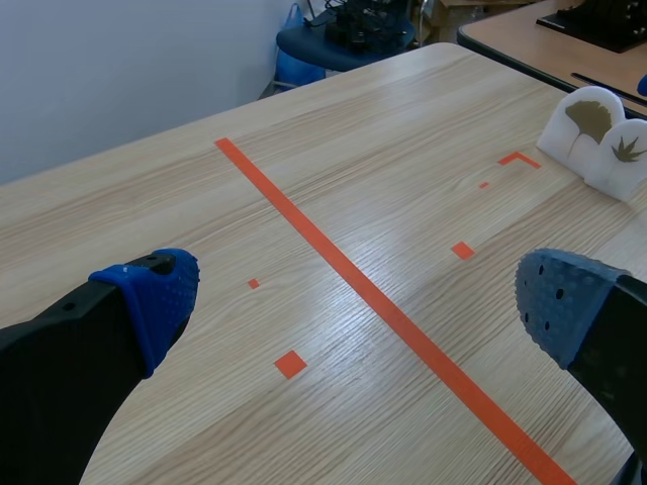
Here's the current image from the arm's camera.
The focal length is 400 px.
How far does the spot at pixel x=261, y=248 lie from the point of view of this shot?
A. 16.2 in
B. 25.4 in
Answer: A
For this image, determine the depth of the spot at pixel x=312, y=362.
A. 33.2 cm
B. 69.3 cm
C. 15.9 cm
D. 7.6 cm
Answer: A
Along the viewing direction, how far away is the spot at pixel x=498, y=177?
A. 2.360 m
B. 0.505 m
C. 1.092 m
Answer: B
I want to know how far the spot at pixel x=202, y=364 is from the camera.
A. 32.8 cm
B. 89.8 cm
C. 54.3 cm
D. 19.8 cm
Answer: A
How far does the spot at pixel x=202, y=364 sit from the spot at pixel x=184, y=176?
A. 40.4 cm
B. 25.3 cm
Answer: B
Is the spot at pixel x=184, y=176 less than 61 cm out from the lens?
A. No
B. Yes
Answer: B
